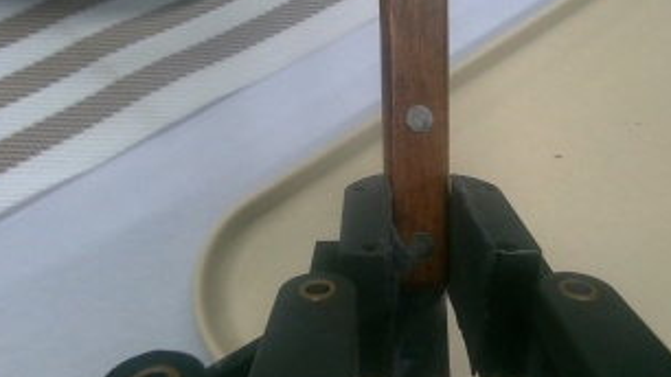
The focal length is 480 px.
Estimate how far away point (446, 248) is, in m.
0.100
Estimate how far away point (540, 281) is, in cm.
7.7
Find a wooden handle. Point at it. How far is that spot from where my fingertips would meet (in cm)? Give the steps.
Where the fingertips would meet: at (413, 219), depth ≈ 11.2 cm
Wooden handle: at (413, 62), depth ≈ 9.4 cm
Forward = object depth − fingertip depth = 9.4 − 11.2 = -1.8 cm
Right of the fingertips ≈ -0.1 cm
Down from the fingertips ≈ -3.1 cm
Straight-line distance = √(forward² + right² + down²) = √((-1.8)² + (-0.1)² + (-3.1)²) = 3.6 cm
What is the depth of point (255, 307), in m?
0.156
